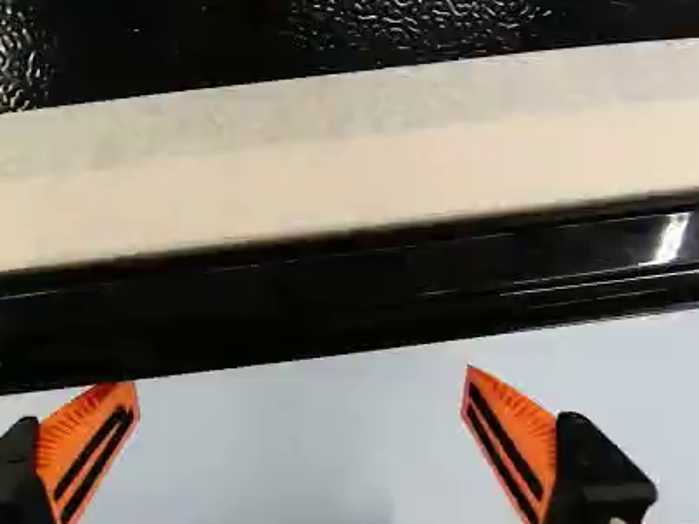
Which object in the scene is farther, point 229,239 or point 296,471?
point 296,471

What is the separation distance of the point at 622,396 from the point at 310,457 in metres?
0.716

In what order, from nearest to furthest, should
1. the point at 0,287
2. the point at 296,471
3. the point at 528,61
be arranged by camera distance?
the point at 0,287 < the point at 528,61 < the point at 296,471

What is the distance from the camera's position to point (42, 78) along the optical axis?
12.6 centimetres

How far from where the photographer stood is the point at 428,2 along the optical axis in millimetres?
145

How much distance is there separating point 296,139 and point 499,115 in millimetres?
65

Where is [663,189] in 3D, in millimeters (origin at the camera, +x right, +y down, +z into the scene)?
(100, -23, 148)

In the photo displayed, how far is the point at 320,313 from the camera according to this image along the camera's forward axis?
0.133 m

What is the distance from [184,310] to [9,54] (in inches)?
4.03

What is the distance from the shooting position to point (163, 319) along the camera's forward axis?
0.126m

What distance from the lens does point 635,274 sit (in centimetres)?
14.9

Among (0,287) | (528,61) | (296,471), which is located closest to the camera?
(0,287)

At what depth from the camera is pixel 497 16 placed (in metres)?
0.148

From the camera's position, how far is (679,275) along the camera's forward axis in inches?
6.00

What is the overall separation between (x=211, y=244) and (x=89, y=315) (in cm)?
4.6

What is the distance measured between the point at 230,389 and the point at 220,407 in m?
0.045

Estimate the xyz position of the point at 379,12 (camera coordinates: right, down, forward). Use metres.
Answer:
(0.009, -0.081, 0.143)

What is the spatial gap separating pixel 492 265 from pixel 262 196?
77 mm

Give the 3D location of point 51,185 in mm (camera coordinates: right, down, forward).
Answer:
(-94, -24, 121)

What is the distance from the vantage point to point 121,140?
12.6cm

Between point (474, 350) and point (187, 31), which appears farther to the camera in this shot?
point (474, 350)

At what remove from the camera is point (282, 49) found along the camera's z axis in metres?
0.137
